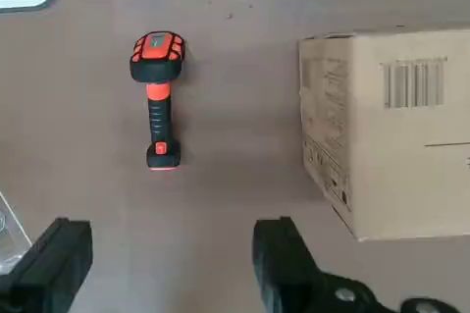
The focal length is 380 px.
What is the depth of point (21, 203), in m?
0.639
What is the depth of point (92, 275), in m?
0.655
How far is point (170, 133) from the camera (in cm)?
55.3
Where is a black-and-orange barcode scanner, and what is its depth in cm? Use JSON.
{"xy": [160, 50], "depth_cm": 51.4}
